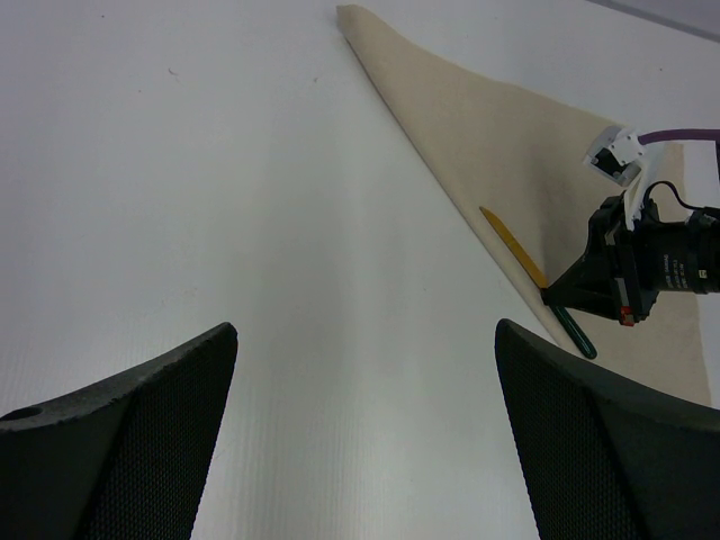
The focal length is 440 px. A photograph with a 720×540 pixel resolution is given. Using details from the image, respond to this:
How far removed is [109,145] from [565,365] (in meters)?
0.39

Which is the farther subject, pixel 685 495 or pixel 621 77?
pixel 621 77

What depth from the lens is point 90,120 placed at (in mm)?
362

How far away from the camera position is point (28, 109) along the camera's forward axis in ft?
1.15

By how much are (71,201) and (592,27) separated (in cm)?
65.1

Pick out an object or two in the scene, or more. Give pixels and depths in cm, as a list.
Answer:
- napkin (473, 124): 48.5 cm
- knife (512, 242): 46.3 cm

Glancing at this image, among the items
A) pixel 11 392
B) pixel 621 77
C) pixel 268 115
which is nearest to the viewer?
pixel 11 392

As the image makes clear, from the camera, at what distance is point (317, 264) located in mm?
397

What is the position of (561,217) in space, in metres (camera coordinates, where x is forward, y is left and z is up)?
(0.496, -0.221, 0.062)

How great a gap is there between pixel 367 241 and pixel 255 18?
248 mm

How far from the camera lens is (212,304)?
361 millimetres

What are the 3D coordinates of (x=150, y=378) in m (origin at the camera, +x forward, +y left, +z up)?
(0.094, 0.046, -0.023)

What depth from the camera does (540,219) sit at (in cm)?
48.5

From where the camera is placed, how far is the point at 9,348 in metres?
0.31

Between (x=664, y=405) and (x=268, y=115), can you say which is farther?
(x=268, y=115)

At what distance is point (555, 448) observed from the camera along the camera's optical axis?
0.329 ft

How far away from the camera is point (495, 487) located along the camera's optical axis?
404 mm

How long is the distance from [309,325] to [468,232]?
0.19 meters
